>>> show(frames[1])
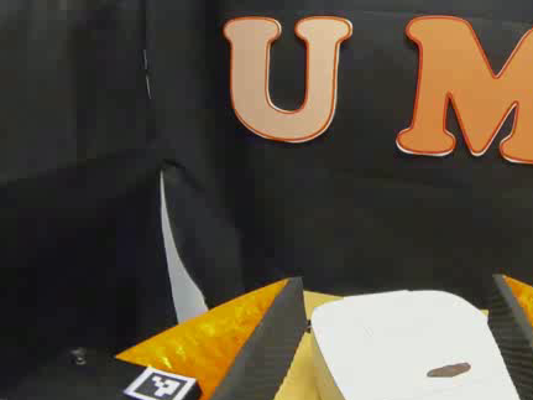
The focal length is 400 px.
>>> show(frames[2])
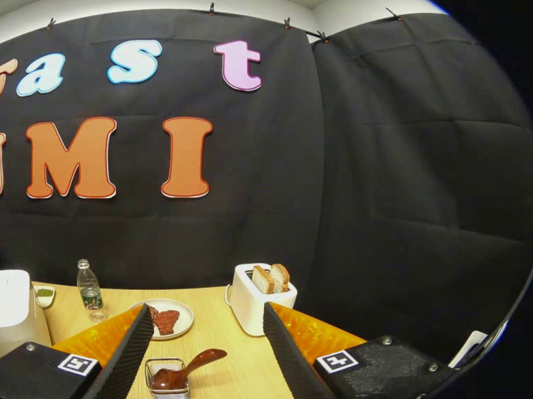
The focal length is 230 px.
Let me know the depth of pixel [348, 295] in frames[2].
about 30.2 inches
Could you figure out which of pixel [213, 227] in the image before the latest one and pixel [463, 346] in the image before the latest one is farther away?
pixel [213, 227] in the image before the latest one
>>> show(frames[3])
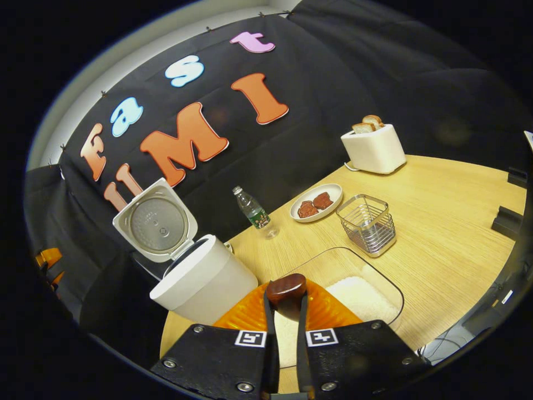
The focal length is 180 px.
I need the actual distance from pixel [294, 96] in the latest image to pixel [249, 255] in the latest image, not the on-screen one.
about 30.5 inches
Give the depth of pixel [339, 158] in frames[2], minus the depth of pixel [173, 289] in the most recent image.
24.3 inches
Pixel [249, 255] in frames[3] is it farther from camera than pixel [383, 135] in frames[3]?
yes
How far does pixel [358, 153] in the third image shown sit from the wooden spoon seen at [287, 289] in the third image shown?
about 23.0 inches
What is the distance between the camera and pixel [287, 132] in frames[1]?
about 34.1 inches
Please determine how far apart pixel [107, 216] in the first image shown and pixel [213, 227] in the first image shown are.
about 13.7 inches
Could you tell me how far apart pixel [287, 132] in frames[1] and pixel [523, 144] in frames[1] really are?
about 19.8 inches
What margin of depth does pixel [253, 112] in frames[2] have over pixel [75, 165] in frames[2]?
about 9.7 inches
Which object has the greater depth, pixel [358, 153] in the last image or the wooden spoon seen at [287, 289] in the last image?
pixel [358, 153] in the last image
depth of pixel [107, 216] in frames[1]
about 34.7 inches
